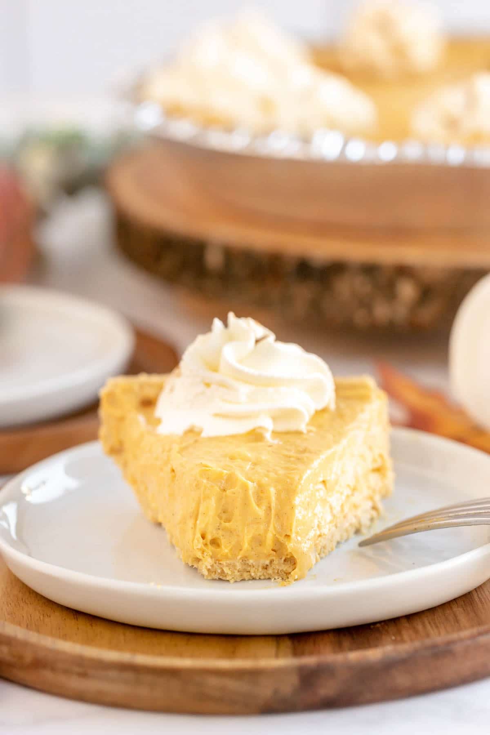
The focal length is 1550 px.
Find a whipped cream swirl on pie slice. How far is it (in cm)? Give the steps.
Pixel: (243, 384)
Edges: (161, 393), (331, 375)
Apparent size = √((331 - 161)² + (393 - 375)²) = 171 px
Real size ≈ 5.2 cm
Distance = focal length · real size / apparent size = 1550 · 5.2 / 171 = 47.1 cm
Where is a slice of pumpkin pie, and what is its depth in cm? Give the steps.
Pixel: (250, 453)
Edges: (100, 411), (388, 492)
Apparent size = √((388 - 100)² + (492 - 411)²) = 299 px
Real size ≈ 8.9 cm
Distance = focal length · real size / apparent size = 1550 · 8.9 / 299 = 46.1 cm
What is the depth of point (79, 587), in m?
0.412
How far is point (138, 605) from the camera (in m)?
0.406
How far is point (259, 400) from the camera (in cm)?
46.1
